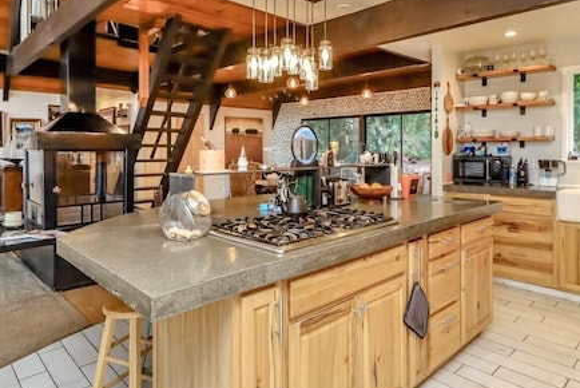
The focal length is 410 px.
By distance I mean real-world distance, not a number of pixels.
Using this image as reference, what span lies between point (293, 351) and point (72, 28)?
10.4 ft

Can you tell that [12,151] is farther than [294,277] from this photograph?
Yes

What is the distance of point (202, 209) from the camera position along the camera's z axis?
186 cm

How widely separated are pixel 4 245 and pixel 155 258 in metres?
2.84

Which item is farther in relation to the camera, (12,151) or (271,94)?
(271,94)

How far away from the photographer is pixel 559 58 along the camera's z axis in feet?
13.5

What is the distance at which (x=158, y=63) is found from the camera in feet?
13.8

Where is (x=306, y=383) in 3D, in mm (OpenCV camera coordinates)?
(61, 725, 1667)

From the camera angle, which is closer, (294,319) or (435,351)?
(294,319)

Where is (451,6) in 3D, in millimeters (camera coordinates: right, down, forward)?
(1065, -1249, 2663)

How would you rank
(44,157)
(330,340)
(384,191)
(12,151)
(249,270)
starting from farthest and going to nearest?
(12,151), (44,157), (384,191), (330,340), (249,270)

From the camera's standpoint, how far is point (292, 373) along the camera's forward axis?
1.61 metres

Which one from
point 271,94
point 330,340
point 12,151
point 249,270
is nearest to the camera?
point 249,270

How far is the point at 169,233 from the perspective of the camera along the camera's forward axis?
1.82m

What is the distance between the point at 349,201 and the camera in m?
3.00

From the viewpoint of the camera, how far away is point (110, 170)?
176 inches

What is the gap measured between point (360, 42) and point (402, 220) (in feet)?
5.47

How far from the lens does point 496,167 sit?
438 centimetres

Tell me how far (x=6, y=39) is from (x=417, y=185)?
5.25 metres

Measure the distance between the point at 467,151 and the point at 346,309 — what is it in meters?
3.48

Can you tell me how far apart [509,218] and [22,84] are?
6961mm

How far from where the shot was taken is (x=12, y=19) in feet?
14.7

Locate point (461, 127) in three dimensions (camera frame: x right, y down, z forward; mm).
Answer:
(1957, -769, 4720)
